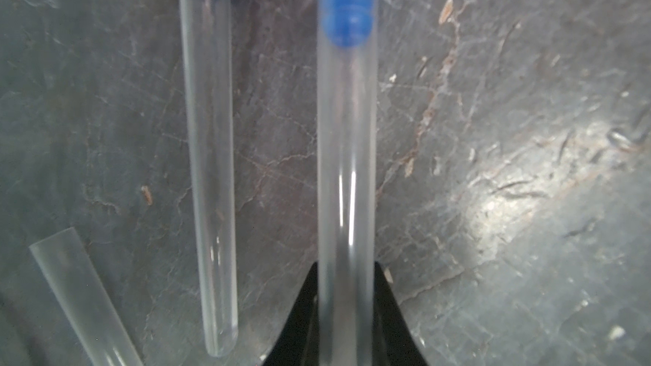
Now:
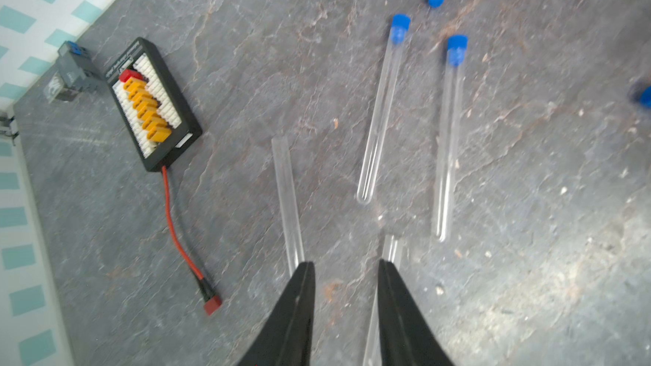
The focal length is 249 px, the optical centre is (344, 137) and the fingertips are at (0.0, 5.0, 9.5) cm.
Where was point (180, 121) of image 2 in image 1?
out of view
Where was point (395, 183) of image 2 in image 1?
[277, 306]
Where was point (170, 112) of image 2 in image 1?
out of view
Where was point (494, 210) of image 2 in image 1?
[463, 359]
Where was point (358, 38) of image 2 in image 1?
out of view
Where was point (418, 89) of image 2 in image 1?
[289, 114]
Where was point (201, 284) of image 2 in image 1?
out of view
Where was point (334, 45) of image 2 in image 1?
[89, 12]
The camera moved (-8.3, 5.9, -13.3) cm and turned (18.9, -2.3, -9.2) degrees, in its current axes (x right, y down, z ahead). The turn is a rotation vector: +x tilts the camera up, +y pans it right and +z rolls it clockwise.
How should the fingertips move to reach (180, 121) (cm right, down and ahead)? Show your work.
Same point in image 1: out of view, so can't triangulate
Depth by eye ≈ 26.4 cm
Right of the camera ≈ -17.4 cm
Down from the camera ≈ -1.5 cm
Offset = (right, down, depth) − fingertips = (-17.4, -1.5, 26.4) − (0.0, 5.0, 9.5) = (-17.4, -6.5, 16.9) cm
Would the fingertips close on that exact spot? no
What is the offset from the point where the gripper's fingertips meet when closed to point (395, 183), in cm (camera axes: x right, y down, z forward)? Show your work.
Same point in image 1: (277, 306)
Lens distortion: small
Corrected for the turn = (277, 306) rotated by (-18.9, 2.3, 9.2) degrees = (223, 444)
Shift in y = 444 − 183 = 261 px
Pixels from centre = 444 − 137 = 307 px
Depth = (focal length × move down − pixels from centre × move ahead) ÷ shift = (249 × 5.9 − 307 × (-13.3)) ÷ 261 = (1469.1 − (-4083.1)) ÷ 261 = 5552.2 ÷ 261 = 21.3 cm
Right of the camera = (x − centre x) × depth ÷ focal length = (395 − 344) × 21.3 ÷ 249 = 4.4 cm
Down from the camera = (y − centre y) × depth ÷ focal length = (183 − 137) × 21.3 ÷ 249 = 3.9 cm
Offset = (right, down, depth) − fingertips = (4.4, 3.9, 21.3) − (0.0, 5.0, 9.5) = (4.4, -1.1, 11.8) cm
Would the fingertips close on that exact spot? no
